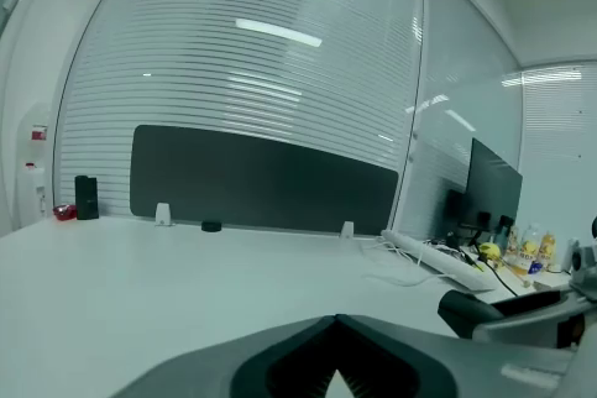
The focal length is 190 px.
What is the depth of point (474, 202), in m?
0.629
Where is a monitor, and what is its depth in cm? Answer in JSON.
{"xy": [493, 187], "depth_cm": 65.9}
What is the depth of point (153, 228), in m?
0.359
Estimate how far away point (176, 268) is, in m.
0.248
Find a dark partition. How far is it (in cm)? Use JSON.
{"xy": [263, 179], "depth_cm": 46.0}
